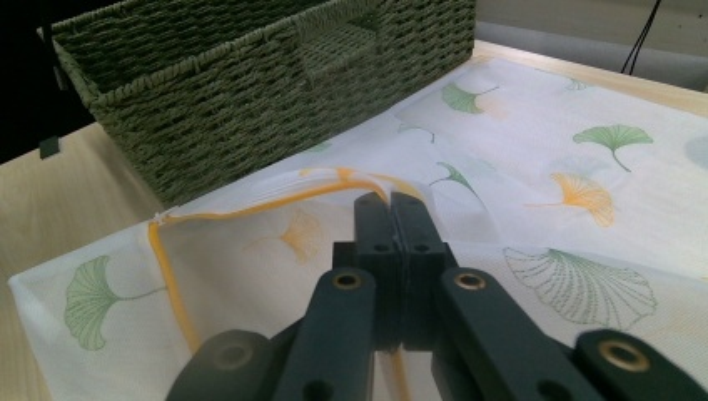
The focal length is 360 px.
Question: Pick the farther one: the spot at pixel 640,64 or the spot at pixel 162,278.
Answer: That would be the spot at pixel 640,64.

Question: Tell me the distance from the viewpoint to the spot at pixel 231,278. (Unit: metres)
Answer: Maybe 0.244 m.

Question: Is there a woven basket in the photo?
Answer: Yes, there is a woven basket at the back of the table.

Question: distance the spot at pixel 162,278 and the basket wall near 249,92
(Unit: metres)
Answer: Close to 0.151 m.

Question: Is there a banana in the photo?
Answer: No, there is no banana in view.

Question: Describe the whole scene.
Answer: A dark gripper with its jaws together reaches over a light-coloured table, where a white cloth printed with green and orange fan-shaped leaves is spread out. Part of the cloth near the jaws has an orange edge and is lifted up. A green woven basket sits behind it.

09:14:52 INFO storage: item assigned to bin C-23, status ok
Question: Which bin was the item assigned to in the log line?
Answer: The item was assigned to bin C-23.

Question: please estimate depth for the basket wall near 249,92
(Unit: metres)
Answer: The depth is 0.277 m.

